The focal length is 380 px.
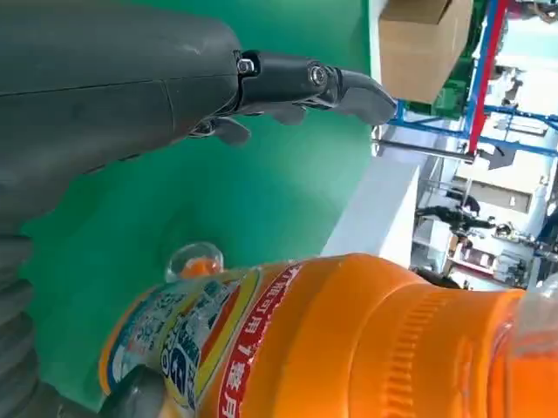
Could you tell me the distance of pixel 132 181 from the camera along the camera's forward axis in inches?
13.53

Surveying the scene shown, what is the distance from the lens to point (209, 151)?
17.09 inches

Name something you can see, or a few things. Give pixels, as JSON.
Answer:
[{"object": "bottle", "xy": [334, 340]}]

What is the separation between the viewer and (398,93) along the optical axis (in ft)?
3.044

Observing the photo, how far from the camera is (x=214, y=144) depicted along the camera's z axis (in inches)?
17.28
